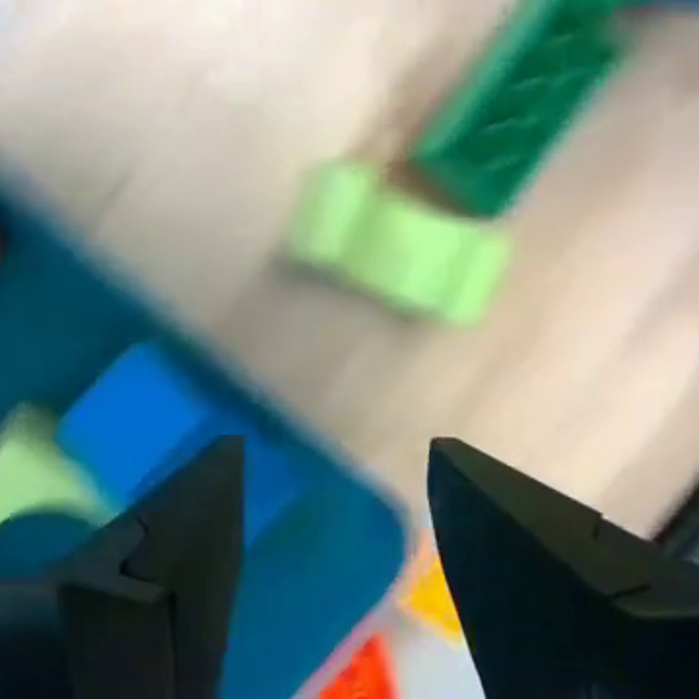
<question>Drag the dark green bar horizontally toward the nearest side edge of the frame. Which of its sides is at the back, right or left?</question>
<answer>left</answer>
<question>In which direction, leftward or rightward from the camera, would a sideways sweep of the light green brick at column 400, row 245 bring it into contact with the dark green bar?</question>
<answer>rightward</answer>
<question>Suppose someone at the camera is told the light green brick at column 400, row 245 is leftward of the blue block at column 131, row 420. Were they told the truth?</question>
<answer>no</answer>
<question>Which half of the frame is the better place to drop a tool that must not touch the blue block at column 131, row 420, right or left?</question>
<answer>right</answer>
